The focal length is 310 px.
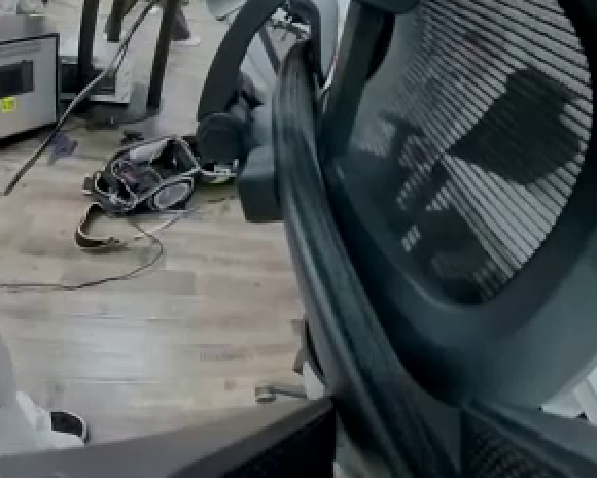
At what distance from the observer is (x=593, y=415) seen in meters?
0.324

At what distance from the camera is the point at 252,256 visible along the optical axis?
1286mm

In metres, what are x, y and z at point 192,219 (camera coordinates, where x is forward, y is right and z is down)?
(1.317, -0.438, -0.079)

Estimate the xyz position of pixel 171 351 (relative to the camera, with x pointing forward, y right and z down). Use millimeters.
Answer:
(949, -400, 336)

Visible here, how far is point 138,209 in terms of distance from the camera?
126.1 cm

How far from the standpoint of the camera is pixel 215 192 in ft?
4.780

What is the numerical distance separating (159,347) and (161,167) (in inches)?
31.55

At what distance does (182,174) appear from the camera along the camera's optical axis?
1304 millimetres

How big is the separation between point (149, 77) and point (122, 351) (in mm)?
1630

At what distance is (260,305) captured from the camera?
1.146m

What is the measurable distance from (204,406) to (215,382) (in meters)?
0.080

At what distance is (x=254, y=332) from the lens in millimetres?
1068

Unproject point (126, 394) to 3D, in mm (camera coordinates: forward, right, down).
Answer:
(827, -505, 423)

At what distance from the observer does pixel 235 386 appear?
3.055 feet

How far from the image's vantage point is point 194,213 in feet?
4.399

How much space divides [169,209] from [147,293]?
0.398 metres
